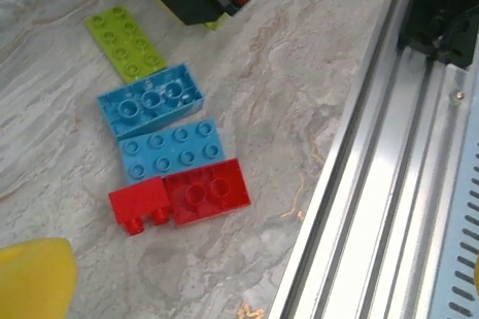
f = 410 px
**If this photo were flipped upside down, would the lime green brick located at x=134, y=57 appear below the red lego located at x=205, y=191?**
yes

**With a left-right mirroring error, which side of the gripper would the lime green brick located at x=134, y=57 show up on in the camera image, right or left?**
right

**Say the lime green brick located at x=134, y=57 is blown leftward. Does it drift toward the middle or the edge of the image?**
the edge

